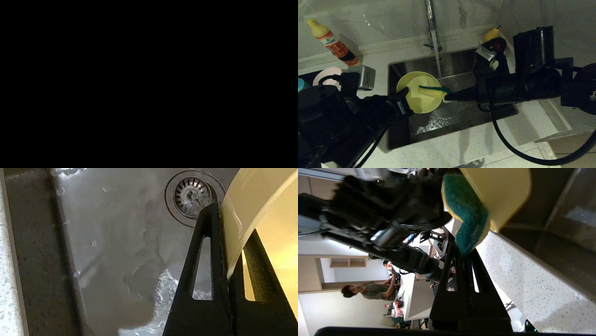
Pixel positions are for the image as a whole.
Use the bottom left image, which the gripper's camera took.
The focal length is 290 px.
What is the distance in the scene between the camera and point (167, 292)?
481 mm

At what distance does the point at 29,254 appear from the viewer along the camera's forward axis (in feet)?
0.998

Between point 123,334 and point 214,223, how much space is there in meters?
0.376

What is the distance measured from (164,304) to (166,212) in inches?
6.28

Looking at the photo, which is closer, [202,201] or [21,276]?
[21,276]

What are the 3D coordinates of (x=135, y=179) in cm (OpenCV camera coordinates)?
(-2.2, -13.1, 52.1)

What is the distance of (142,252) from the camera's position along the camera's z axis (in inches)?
19.44

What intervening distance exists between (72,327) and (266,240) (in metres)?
0.324

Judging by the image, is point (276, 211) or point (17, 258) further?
point (17, 258)

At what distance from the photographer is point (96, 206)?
1.657 feet

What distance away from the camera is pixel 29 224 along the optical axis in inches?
12.93

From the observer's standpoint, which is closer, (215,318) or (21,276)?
(215,318)

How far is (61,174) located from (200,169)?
245mm

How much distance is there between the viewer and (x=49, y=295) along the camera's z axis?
0.343 m

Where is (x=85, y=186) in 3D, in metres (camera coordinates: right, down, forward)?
(-0.107, -0.113, 0.512)

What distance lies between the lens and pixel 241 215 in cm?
9.3

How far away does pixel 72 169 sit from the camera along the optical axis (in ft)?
1.679
